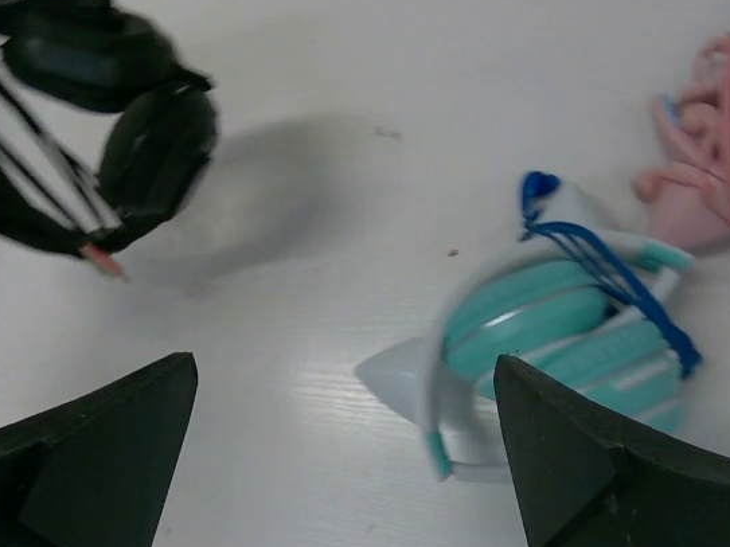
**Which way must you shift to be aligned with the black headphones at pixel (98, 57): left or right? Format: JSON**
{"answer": "left"}

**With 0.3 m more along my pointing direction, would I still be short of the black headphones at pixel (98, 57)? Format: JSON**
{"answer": false}

